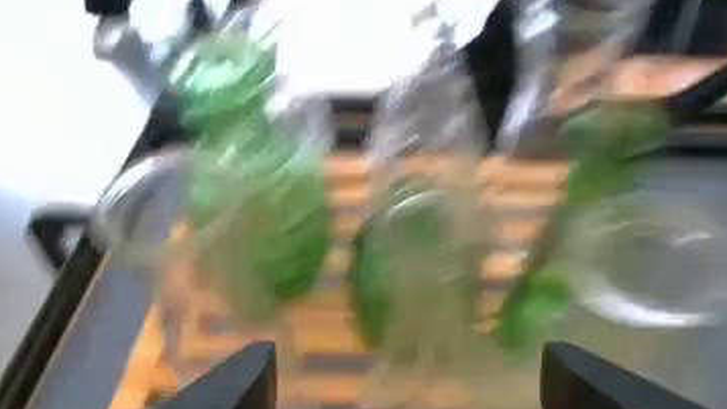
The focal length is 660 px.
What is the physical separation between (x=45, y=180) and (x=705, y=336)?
1.987 m

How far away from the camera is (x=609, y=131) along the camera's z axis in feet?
0.789

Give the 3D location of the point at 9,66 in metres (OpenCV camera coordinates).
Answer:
(-1.368, -0.532, 2.537)

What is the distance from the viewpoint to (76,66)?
98.57 inches

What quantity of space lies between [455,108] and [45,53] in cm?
264.8

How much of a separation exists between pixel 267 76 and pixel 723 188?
52.1 centimetres

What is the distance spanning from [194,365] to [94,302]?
0.967 ft

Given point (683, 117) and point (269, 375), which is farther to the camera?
point (683, 117)

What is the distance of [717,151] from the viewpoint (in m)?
0.663

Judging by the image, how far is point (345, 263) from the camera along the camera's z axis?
0.365 meters

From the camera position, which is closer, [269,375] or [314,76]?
[269,375]

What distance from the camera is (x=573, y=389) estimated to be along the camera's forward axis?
0.091m

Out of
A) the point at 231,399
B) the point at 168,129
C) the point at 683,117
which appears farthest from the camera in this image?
the point at 168,129

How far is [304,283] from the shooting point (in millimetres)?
335

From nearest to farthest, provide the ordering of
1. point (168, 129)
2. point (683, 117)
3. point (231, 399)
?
point (231, 399), point (683, 117), point (168, 129)

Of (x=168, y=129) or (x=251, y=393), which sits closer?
(x=251, y=393)

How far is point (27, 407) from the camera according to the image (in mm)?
492

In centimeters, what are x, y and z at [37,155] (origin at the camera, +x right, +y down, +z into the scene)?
(-106.1, -15.8, 212.7)

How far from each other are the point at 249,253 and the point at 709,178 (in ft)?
1.675

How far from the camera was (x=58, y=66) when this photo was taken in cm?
251.3

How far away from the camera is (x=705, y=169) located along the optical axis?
25.50 inches

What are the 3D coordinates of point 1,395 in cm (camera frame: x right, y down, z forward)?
(-27.5, 14.5, 48.0)

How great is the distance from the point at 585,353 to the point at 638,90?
2.322 feet
